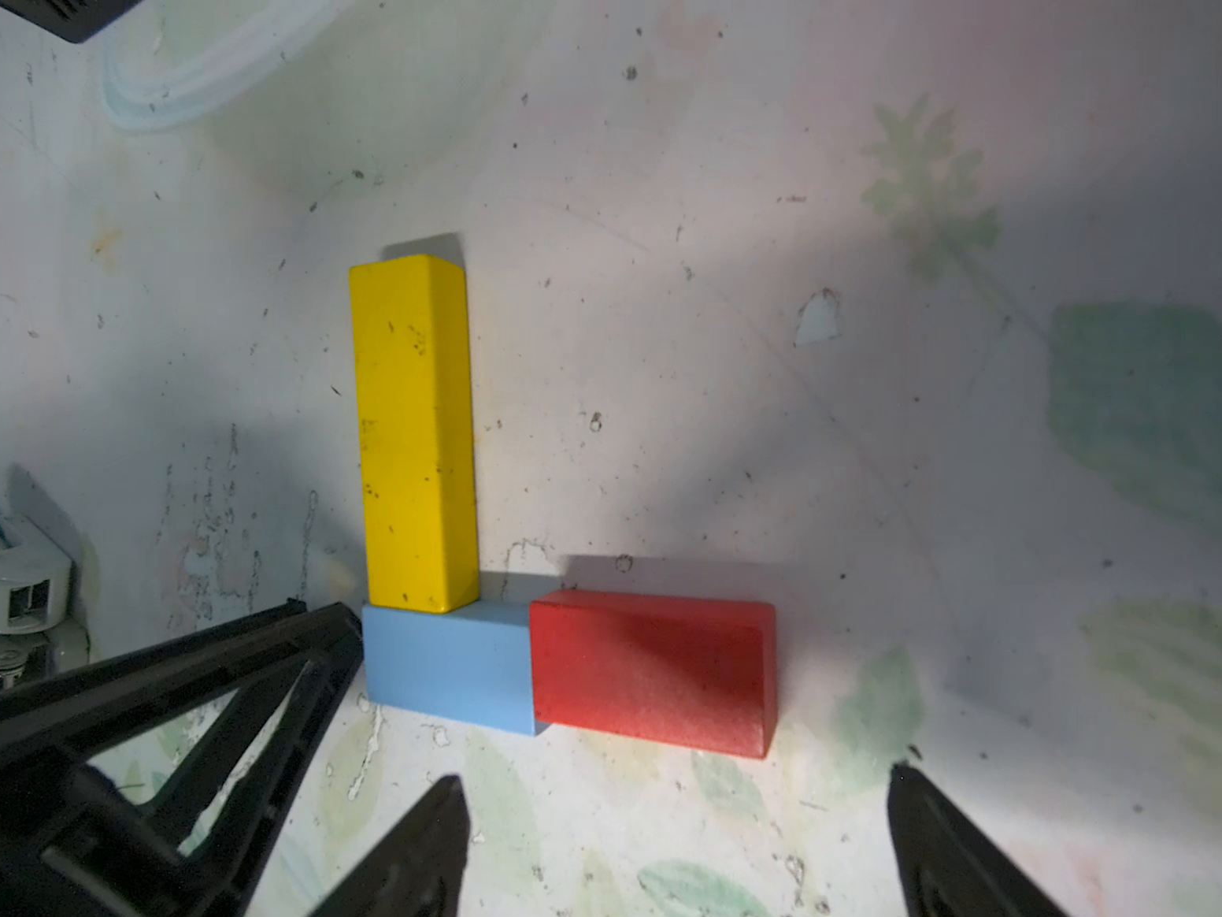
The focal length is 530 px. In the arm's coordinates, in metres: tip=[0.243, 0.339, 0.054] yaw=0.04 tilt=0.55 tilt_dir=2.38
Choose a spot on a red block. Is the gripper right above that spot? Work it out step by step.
Red block: at (651, 671)
Spot straight below the gripper: (708, 721)
Offset right in the picture ≈ -0.014 m
Offset up in the picture ≈ 0.009 m
Picture right, in the arm's axes = (cos(yaw), sin(yaw)) = (cos(0.04), sin(0.04)) = (0.999, 0.040)
Picture up, in the arm's axes = (-sin(yaw), cos(yaw)) = (-0.040, 0.999)
Move = offset right * picture right + offset up * picture up = -0.014 * (0.999, 0.040) + 0.009 * (-0.040, 0.999) = (-0.014, 0.008) m
Goal = tip + move = (0.243, 0.339) + (-0.014, 0.008) = (0.229, 0.347) m
Length of the move = sqrt((-0.014)^2 + 0.008^2) = 0.016 m
Lined up (within 0.02 m)? 0.016 < 0.02, so yes
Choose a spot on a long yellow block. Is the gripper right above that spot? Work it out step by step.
Long yellow block: at (412, 433)
Spot straight below the gripper: (708, 721)
Offset right in the picture ≈ -0.084 m
Offset up in the picture ≈ 0.059 m
Picture right, in the arm's axes = (cos(yaw), sin(yaw)) = (cos(0.04), sin(0.04)) = (0.999, 0.040)
Picture up, in the arm's axes = (-sin(yaw), cos(yaw)) = (-0.040, 0.999)
Move = offset right * picture right + offset up * picture up = -0.084 * (0.999, 0.040) + 0.059 * (-0.040, 0.999) = (-0.086, 0.056) m
Goal = tip + move = (0.243, 0.339) + (-0.086, 0.056) = (0.157, 0.395) m
Length of the move = sqrt((-0.086)^2 + 0.056^2) = 0.103 m
Lined up (within 0.02 m)? 0.103 >= 0.02, so no
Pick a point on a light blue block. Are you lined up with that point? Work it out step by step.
Light blue block: at (445, 671)
Spot straight below the gripper: (708, 721)
Offset right in the picture ≈ -0.075 m
Offset up in the picture ≈ -0.001 m
Picture right, in the arm's axes = (cos(yaw), sin(yaw)) = (cos(0.04), sin(0.04)) = (0.999, 0.040)
Picture up, in the arm's axes = (-sin(yaw), cos(yaw)) = (-0.040, 0.999)
Move = offset right * picture right + offset up * picture up = -0.075 * (0.999, 0.040) + (-0.001) * (-0.040, 0.999) = (-0.075, -0.004) m
Goal = tip + move = (0.243, 0.339) + (-0.075, -0.004) = (0.168, 0.335) m
Length of the move = sqrt((-0.075)^2 + (-0.004)^2) = 0.075 m
Lined up (within 0.02 m)? 0.075 >= 0.02, so no
